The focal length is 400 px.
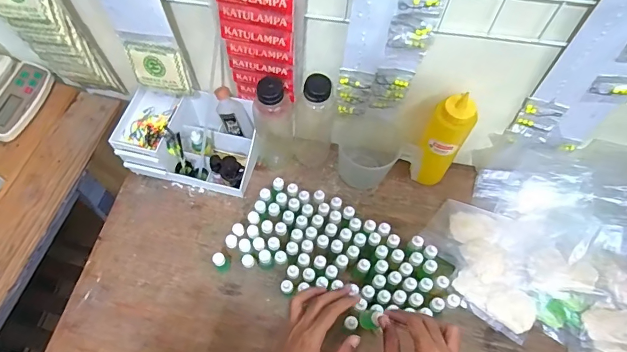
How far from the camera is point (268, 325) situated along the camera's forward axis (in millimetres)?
614

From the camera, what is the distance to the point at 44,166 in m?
0.642

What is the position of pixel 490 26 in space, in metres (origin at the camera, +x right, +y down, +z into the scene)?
(0.209, -0.177, 0.511)

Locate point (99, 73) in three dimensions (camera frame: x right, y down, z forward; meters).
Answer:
(-0.364, -0.173, 0.665)

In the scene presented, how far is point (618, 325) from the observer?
23.89 inches

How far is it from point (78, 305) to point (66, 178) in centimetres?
20.9

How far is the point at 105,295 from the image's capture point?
0.628 metres

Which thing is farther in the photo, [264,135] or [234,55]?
[264,135]

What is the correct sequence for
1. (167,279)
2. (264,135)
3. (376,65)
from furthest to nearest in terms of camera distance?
(264,135), (167,279), (376,65)

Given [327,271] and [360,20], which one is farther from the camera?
[327,271]

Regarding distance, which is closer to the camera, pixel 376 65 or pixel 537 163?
pixel 376 65

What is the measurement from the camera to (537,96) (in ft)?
1.922

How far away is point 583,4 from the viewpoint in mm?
465

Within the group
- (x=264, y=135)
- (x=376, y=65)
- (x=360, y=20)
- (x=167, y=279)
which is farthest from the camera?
(x=264, y=135)

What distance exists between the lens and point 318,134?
2.323 feet

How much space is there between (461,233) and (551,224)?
4.98 inches

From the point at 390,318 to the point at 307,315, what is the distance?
9.8 cm

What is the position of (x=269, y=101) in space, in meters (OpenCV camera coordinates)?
(-0.069, -0.113, 0.613)

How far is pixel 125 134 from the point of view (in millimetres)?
670

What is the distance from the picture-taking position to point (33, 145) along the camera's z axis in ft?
2.153

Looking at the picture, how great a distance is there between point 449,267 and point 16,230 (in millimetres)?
682

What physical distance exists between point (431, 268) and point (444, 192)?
164mm

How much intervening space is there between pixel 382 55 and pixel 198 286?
0.447 metres
